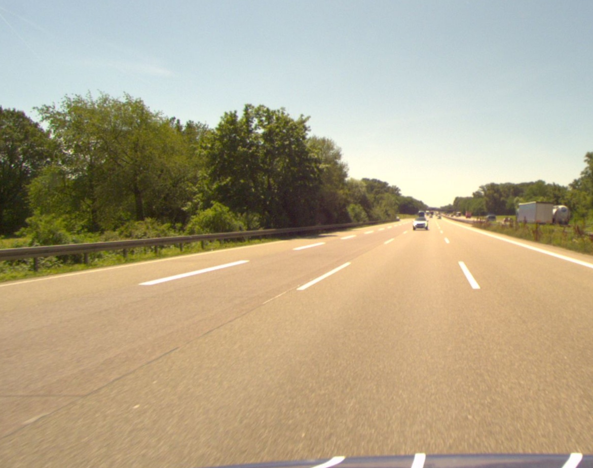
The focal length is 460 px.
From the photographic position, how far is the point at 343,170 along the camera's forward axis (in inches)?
2401

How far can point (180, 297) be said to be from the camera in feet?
35.5

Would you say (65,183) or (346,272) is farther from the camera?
(65,183)

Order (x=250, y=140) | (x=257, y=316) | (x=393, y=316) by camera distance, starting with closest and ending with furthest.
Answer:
1. (x=393, y=316)
2. (x=257, y=316)
3. (x=250, y=140)

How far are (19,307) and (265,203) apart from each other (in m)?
29.5

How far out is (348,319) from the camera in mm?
7630

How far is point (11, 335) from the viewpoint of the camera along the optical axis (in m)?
8.09

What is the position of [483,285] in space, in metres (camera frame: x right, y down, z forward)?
(4.36, 1.22, 10.03)

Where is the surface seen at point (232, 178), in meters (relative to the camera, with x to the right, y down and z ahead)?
(-4.69, -4.78, 41.89)

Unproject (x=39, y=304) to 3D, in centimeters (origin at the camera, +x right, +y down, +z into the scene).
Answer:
(-478, 137, 1092)

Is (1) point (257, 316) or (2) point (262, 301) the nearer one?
(1) point (257, 316)

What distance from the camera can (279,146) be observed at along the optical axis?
4031 centimetres

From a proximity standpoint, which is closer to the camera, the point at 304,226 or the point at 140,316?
the point at 140,316

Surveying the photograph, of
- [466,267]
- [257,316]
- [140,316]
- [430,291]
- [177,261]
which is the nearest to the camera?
[257,316]

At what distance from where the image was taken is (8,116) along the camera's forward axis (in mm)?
85258

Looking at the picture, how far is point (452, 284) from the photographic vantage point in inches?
413

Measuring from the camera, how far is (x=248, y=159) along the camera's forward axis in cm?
3924

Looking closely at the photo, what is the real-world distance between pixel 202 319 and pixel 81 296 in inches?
173

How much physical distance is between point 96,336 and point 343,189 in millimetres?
62377

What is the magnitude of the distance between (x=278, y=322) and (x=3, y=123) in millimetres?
86937

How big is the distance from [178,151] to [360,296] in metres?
48.0

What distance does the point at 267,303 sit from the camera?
953 cm

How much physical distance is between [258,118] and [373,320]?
36.5 meters
